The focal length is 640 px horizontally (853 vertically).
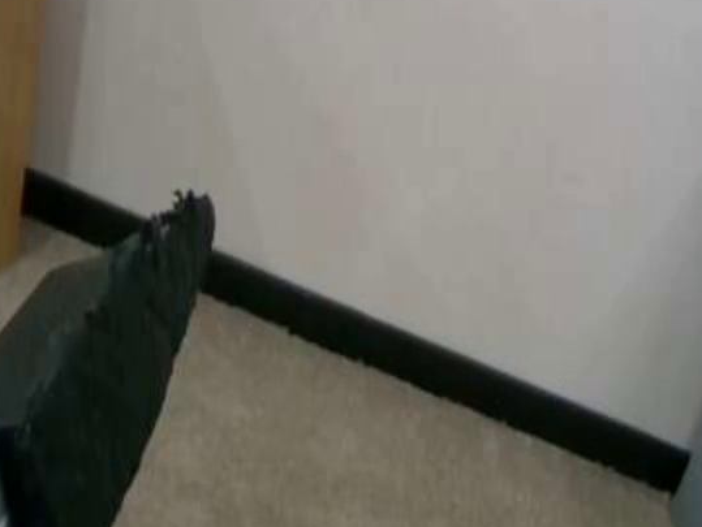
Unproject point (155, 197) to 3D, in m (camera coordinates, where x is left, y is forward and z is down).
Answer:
(0.239, 0.807, -0.062)

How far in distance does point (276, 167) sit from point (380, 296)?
0.568 feet

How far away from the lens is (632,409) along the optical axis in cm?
76.3

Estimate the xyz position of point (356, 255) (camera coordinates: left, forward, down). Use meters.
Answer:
(-0.008, 0.778, -0.007)

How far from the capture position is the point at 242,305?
80.8cm

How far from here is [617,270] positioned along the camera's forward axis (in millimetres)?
725

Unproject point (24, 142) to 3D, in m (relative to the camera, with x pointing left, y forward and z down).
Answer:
(0.351, 0.718, -0.100)

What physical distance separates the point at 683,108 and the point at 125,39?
64.8cm

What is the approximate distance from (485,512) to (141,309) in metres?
0.614

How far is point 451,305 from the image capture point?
2.533ft

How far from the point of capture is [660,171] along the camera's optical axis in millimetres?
688

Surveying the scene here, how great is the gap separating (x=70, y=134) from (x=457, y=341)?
0.511 m

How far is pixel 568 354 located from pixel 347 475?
0.308 metres

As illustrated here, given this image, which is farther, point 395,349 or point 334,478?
point 395,349

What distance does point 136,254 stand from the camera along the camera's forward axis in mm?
99

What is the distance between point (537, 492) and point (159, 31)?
592 millimetres

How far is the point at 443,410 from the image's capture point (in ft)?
2.545

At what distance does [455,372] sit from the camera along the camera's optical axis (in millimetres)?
785

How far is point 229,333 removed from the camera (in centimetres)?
76.5
